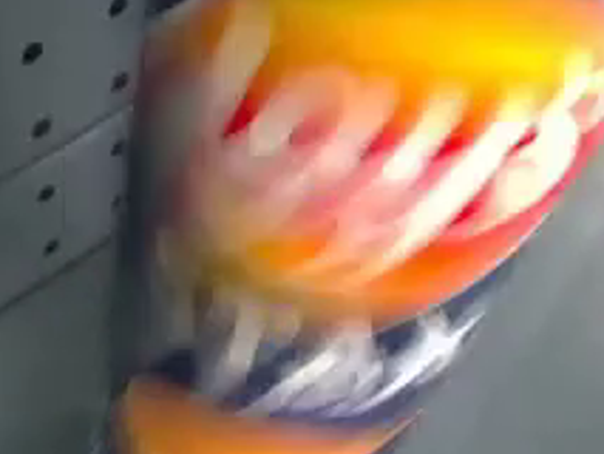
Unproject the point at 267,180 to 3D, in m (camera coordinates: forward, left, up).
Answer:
(0.097, 0.004, 0.005)

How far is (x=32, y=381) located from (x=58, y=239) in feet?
0.144

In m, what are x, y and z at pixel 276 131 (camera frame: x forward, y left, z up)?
(0.093, 0.003, 0.009)

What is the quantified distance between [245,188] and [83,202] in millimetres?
174

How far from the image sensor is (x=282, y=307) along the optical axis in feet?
0.357

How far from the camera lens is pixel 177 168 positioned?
105 millimetres

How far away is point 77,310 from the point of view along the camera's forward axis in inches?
10.20

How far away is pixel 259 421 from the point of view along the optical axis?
12.7cm

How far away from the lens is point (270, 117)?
0.305ft

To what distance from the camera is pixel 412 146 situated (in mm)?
92

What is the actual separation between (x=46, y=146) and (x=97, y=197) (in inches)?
1.30

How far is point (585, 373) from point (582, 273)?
3.6cm

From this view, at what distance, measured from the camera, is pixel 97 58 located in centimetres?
23.1

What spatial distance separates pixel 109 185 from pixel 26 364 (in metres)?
0.058

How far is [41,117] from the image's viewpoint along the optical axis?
229mm

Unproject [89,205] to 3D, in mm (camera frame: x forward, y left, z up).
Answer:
(266, 63, 6)

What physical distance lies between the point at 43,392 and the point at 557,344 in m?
0.146

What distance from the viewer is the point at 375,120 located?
0.090 metres
